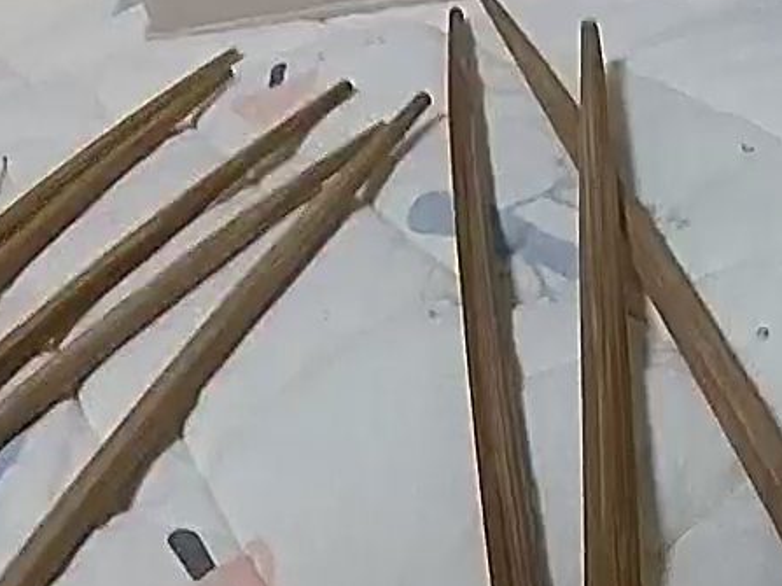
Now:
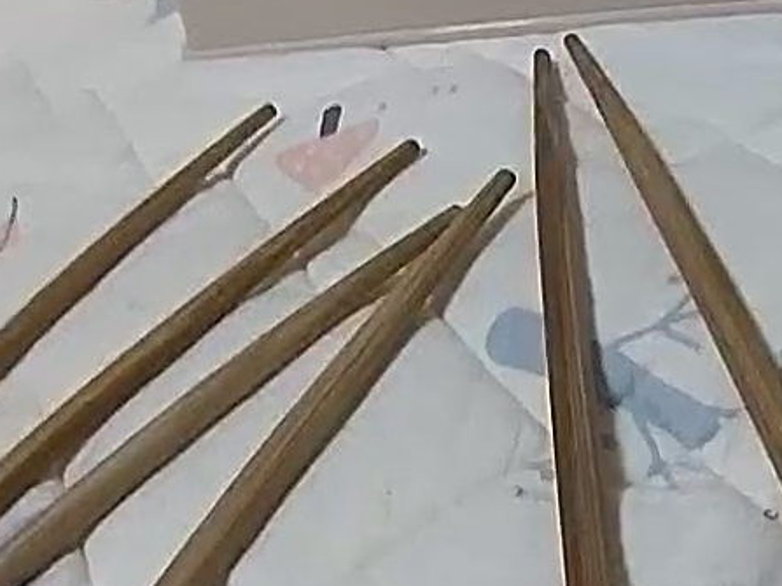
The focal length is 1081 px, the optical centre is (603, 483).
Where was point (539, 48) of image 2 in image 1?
[454, 8]
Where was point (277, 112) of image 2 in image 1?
[232, 64]
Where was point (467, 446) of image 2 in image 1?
[392, 288]
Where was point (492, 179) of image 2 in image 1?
[411, 100]
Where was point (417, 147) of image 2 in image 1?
[349, 86]
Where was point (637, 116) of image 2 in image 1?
[536, 46]
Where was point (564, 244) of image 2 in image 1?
[470, 141]
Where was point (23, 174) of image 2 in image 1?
[10, 138]
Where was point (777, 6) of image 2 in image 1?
out of view
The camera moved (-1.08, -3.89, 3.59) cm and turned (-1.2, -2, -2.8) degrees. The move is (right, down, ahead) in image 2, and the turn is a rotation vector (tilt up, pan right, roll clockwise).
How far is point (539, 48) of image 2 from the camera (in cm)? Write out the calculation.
Match in image 1: (454, 8)
Lens distortion: too large to triangulate
Depth ≈ 26.3 cm
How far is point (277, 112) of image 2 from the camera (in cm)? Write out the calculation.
Match in image 1: (232, 64)
Lens distortion: too large to triangulate
Depth ≈ 26.3 cm
